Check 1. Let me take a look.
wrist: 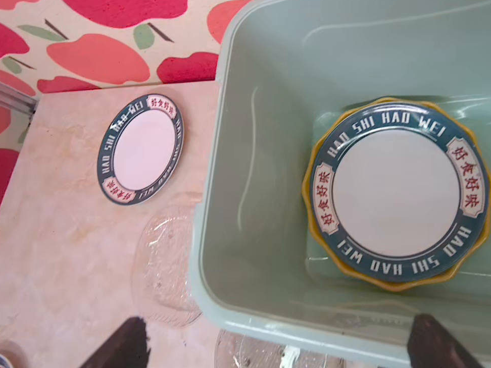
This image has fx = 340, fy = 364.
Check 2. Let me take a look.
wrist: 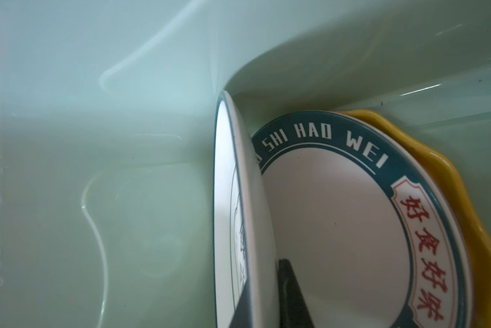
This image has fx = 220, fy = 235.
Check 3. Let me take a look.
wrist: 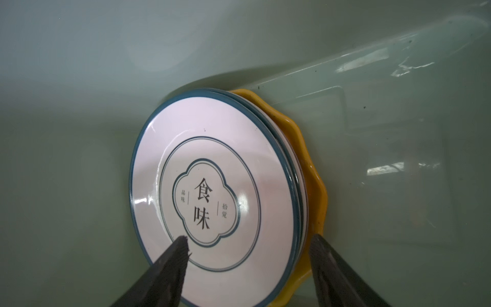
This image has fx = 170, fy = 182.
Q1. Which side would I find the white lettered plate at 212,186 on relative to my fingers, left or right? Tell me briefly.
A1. My answer: left.

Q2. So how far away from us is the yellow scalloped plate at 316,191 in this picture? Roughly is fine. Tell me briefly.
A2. I'd say 128 mm.

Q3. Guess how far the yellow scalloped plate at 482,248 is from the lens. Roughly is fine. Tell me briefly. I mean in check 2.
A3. Roughly 108 mm from the viewpoint.

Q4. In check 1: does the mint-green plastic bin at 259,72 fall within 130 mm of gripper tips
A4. no

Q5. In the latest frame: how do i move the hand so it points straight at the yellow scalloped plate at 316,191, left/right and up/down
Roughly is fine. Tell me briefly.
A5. 52 mm to the right and 2 mm up.

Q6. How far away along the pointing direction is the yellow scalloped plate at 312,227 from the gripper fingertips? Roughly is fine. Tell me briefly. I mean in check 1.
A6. About 240 mm, forward only.

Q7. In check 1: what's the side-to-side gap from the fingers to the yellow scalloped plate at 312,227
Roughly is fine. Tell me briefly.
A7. Approximately 44 mm to the right.

